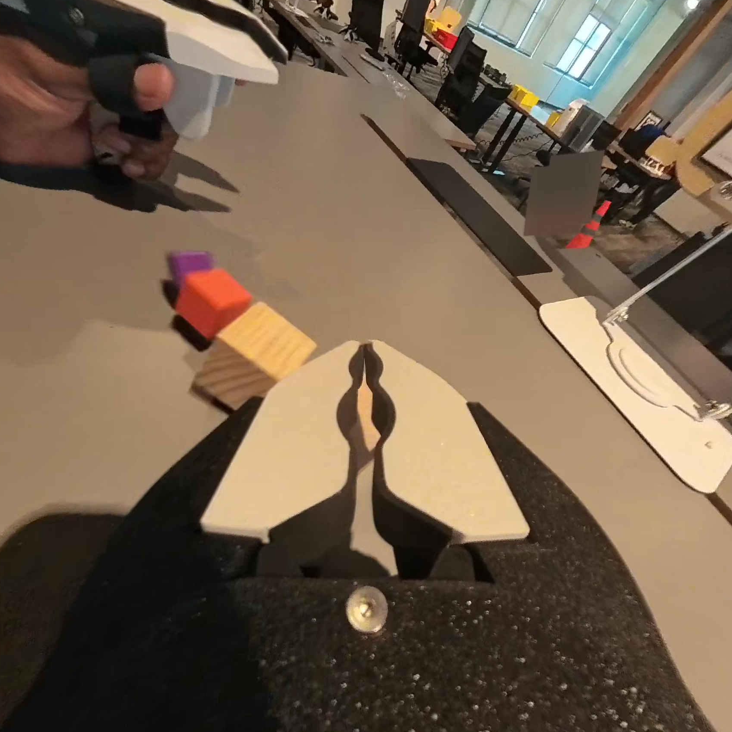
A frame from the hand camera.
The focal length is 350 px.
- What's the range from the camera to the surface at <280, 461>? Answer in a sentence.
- The distance between the lens and the surface at <280, 461> is 75 millimetres.
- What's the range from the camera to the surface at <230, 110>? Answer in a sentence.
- The distance between the lens and the surface at <230, 110> is 402 millimetres.
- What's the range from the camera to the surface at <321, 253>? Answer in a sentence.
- The distance between the lens and the surface at <321, 253> is 306 millimetres.
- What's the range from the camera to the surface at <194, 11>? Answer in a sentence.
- The distance between the lens and the surface at <194, 11> is 201 millimetres.
